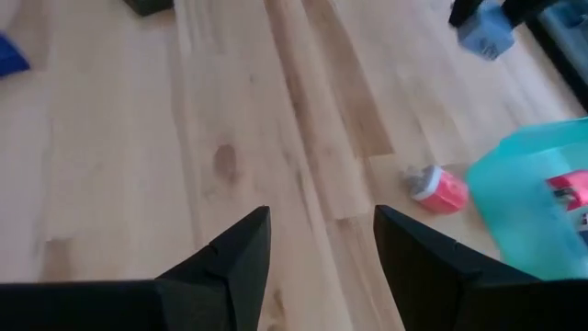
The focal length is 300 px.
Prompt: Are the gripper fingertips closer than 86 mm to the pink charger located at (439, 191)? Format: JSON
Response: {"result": false}

